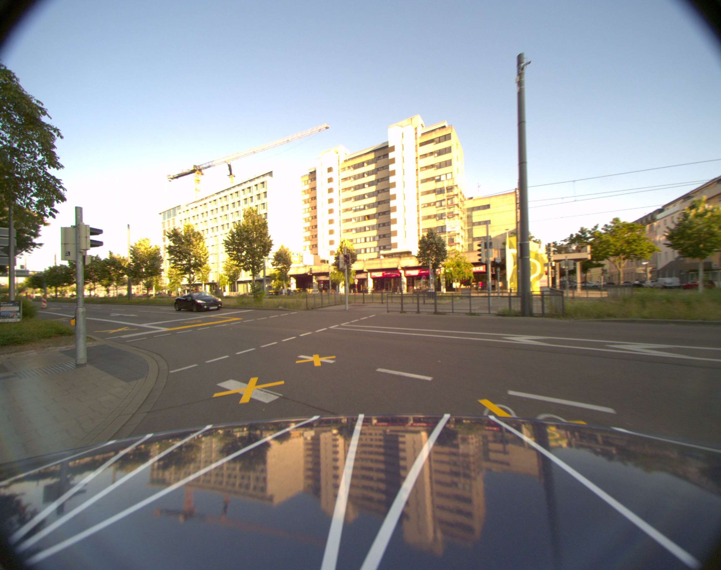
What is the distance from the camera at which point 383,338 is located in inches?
298

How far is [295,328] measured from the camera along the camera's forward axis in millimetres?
9897

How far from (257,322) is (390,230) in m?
52.4

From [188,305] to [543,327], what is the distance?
19.5 m

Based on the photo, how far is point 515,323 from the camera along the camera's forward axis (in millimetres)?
9071

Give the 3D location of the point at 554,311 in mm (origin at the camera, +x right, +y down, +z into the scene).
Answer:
(7544, 939, 9934)

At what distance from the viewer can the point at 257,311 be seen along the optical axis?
16.7 meters

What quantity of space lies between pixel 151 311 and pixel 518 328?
81.9 feet

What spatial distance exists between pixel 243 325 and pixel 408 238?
160 ft

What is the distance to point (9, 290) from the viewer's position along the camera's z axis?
10.3m

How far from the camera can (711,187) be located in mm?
41117

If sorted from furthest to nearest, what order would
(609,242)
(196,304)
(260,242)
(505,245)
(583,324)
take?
(505,245), (609,242), (260,242), (196,304), (583,324)

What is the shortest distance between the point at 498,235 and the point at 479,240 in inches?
159

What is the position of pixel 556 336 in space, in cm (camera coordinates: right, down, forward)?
(532, 132, 693)

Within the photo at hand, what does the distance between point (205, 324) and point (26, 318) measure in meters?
7.94

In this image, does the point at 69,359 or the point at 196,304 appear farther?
the point at 196,304

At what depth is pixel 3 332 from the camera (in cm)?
844

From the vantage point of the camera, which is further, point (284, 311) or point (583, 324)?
point (284, 311)

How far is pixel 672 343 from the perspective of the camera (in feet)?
19.0

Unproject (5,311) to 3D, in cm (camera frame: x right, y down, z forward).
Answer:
(-1441, 97, 1025)

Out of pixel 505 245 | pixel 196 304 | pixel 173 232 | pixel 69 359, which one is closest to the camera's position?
pixel 69 359

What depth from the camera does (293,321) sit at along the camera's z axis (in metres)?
11.9

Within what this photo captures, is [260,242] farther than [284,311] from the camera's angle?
Yes
